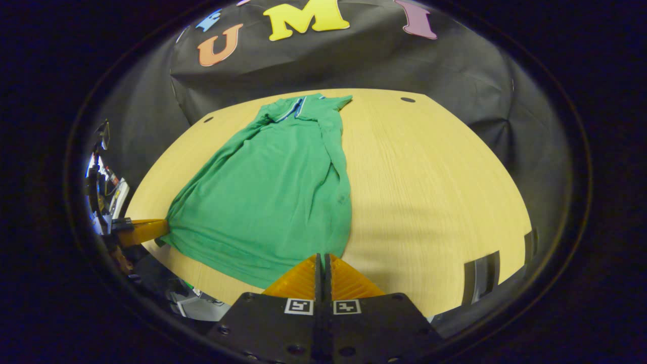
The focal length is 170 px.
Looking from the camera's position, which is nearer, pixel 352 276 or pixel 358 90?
pixel 352 276

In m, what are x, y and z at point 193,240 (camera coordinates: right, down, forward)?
(-0.198, 0.093, 0.168)

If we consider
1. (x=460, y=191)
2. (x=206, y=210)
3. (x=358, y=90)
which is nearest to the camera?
(x=460, y=191)

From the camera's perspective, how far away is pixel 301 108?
0.382 m

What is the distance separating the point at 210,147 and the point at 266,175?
256mm

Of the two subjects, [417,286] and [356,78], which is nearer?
[417,286]

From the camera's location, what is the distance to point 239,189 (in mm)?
230

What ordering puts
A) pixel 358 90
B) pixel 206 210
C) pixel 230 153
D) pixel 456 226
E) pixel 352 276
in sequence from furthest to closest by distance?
pixel 358 90, pixel 230 153, pixel 206 210, pixel 456 226, pixel 352 276

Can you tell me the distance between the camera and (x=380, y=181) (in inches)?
8.51

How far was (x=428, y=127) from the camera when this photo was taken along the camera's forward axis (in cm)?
30.4

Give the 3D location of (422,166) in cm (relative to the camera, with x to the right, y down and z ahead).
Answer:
(16.0, -3.7, 22.7)

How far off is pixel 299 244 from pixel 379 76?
0.722m

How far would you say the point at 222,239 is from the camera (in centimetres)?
17.3

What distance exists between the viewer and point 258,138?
0.321 metres

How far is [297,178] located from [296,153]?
0.062 metres

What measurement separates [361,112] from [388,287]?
0.412 m

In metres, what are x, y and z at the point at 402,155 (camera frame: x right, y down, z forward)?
(0.131, -0.058, 0.247)

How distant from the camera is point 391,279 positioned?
0.131m

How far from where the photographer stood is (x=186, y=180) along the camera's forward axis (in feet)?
0.882

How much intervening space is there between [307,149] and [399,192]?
0.171m

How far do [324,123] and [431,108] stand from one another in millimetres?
386

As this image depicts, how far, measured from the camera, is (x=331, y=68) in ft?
1.633
